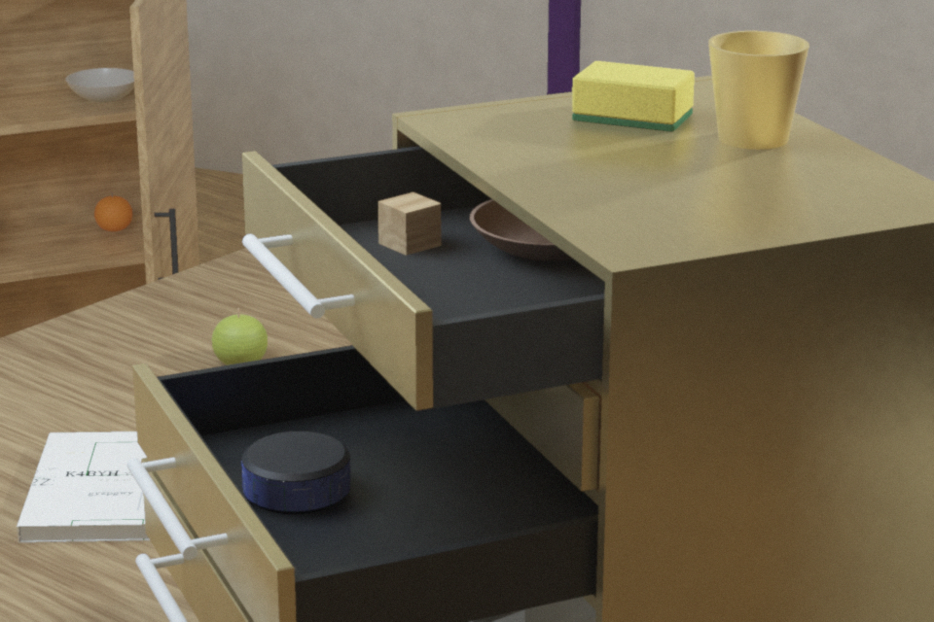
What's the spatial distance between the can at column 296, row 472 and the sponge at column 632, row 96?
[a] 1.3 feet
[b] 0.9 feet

a

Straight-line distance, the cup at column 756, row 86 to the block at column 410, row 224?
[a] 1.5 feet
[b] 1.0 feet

b

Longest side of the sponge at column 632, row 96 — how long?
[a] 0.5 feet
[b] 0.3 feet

b

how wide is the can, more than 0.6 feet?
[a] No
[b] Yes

a

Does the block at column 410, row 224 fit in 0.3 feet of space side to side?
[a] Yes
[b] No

a

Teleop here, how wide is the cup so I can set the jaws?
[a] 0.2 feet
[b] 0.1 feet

a

